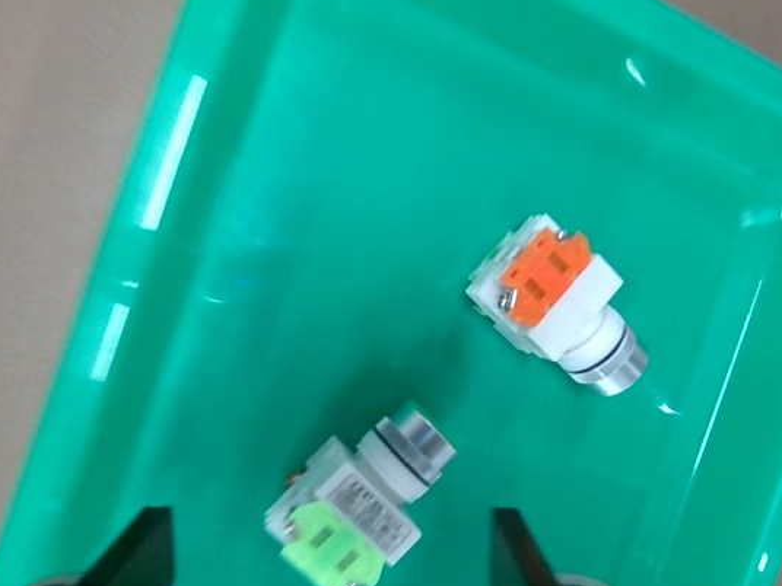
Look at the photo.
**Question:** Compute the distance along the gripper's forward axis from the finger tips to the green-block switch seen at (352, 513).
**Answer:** Roughly 2.1 centimetres.

